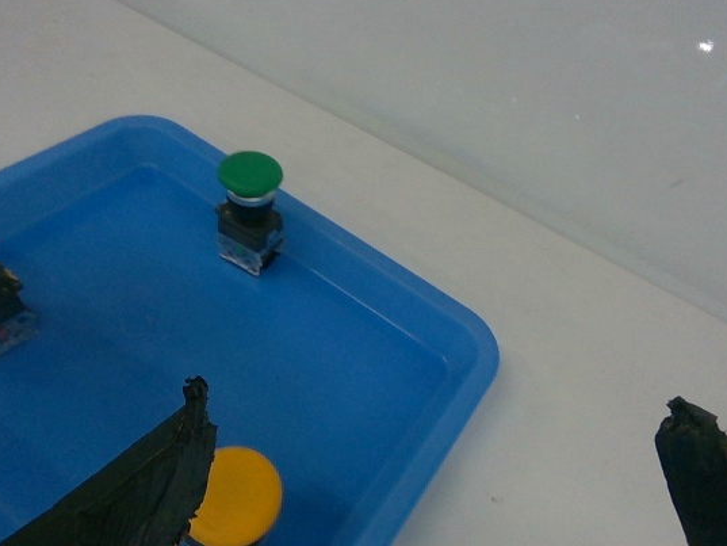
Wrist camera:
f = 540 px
The distance between the lens and the point at column 333, row 338 is 34.8 centimeters.
Of the point at column 680, row 184 and the point at column 38, row 27, the camera is farther from the point at column 38, row 27.
A string stretched from the point at column 42, row 140 to the point at column 38, row 27 would measure 17.1 centimeters.
Of the pair the point at column 259, row 446 and the point at column 562, row 45, the one farther out is the point at column 562, row 45.
From the look of it, the point at column 42, row 140 is 42.8 centimeters from the camera.
